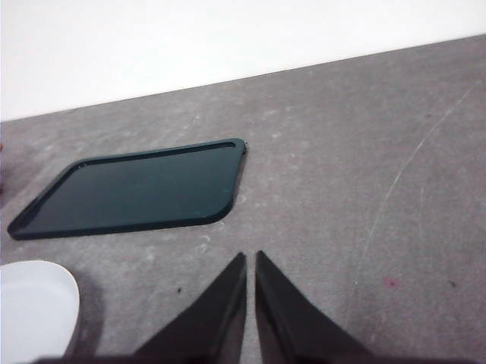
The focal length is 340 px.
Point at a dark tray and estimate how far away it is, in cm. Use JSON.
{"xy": [137, 189], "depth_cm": 41.2}
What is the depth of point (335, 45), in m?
0.662
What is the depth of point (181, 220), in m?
0.337
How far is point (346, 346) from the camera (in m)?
0.069
